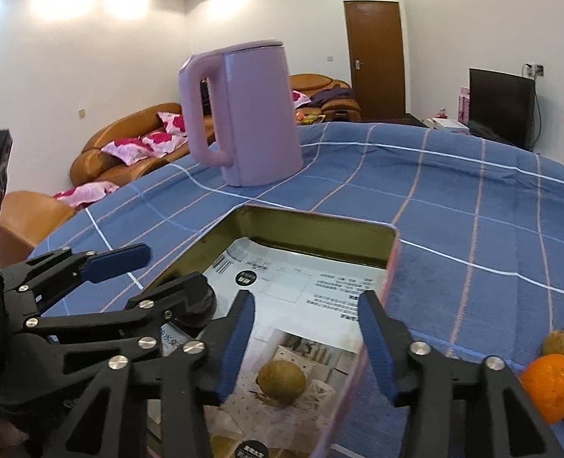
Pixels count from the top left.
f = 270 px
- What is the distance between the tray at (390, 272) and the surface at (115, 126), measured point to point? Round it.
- Around 287 cm.
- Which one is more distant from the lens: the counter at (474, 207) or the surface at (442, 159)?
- The surface at (442, 159).
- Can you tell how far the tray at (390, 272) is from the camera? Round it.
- Around 15 cm.
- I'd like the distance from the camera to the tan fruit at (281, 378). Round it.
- Around 13 cm.
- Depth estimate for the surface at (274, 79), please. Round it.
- Around 33 cm.
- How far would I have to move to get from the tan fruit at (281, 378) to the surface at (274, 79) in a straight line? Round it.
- Around 36 cm.
